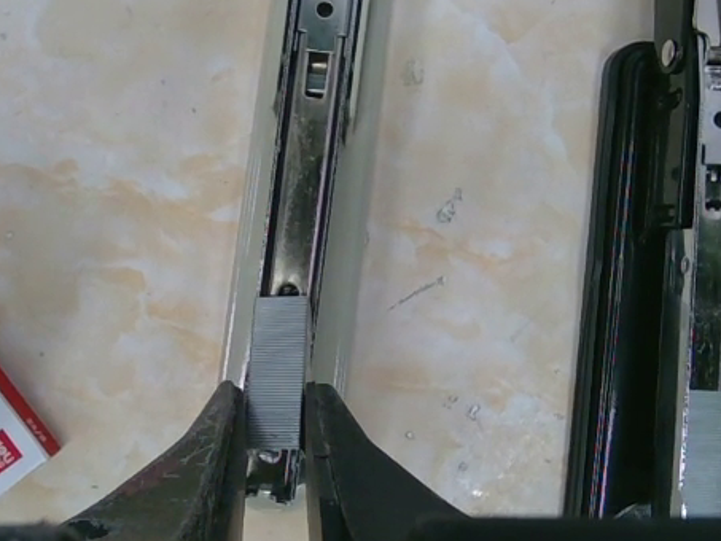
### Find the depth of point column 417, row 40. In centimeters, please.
19.3 centimeters

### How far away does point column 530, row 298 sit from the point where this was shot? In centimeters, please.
19.5 centimeters

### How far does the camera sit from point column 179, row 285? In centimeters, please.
19.3 centimeters

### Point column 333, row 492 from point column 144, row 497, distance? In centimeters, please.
2.3 centimeters

